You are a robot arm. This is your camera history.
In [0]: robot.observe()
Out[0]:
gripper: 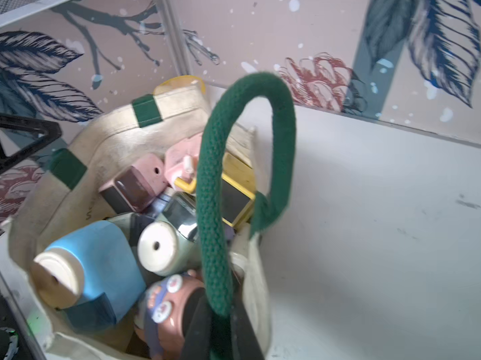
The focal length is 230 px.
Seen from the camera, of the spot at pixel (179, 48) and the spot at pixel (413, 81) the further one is the spot at pixel (179, 48).
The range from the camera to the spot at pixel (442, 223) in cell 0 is 0.40 metres.
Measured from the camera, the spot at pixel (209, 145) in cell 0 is 0.08 metres away.
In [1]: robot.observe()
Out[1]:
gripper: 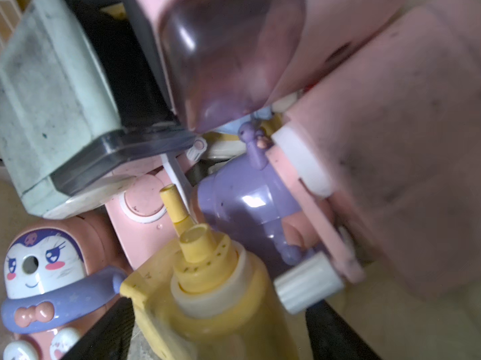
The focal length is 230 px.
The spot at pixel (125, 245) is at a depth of 0.15 metres.
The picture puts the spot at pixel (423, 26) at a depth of 0.07 metres.
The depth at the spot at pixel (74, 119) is 0.07 metres.
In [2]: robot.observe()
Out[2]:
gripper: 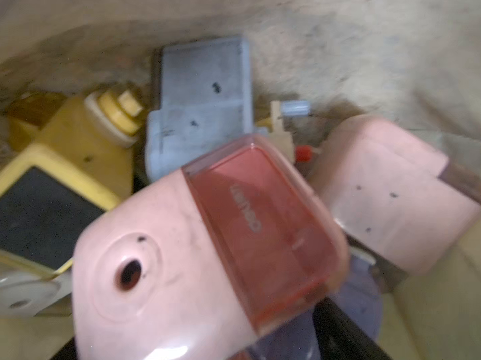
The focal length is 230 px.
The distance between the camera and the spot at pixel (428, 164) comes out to 0.12 metres.
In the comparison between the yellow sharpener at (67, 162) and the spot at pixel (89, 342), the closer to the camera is the spot at pixel (89, 342).
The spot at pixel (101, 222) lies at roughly 0.07 metres from the camera.
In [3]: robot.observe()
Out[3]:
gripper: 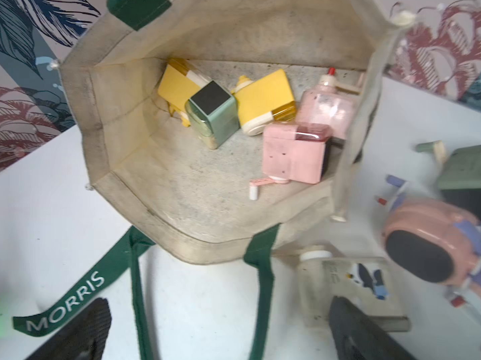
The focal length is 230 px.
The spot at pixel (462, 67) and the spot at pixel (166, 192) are 0.53 metres apart.
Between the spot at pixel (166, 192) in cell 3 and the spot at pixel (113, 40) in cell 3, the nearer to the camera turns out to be the spot at pixel (113, 40) in cell 3.
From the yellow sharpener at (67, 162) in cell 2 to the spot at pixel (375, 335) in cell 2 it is 0.16 metres.
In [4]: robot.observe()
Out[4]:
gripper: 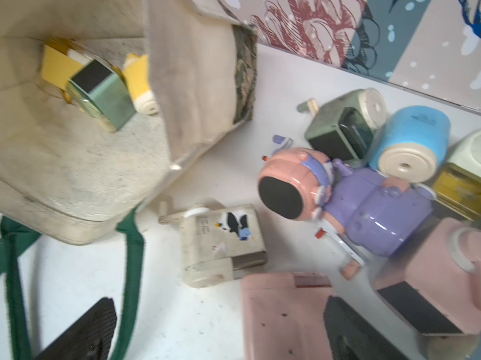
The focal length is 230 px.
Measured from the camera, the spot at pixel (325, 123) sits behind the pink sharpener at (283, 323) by 0.10 metres.
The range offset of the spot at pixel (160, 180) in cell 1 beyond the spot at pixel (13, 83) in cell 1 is 0.07 metres.
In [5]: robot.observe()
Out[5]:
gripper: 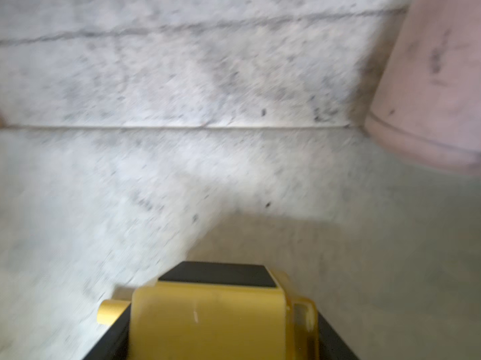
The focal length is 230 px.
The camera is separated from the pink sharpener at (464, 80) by 0.08 metres.
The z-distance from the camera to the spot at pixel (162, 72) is 0.12 metres.
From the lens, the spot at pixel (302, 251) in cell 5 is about 0.12 metres away.
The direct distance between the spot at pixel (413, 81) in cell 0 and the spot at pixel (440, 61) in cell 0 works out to 0.05 metres.
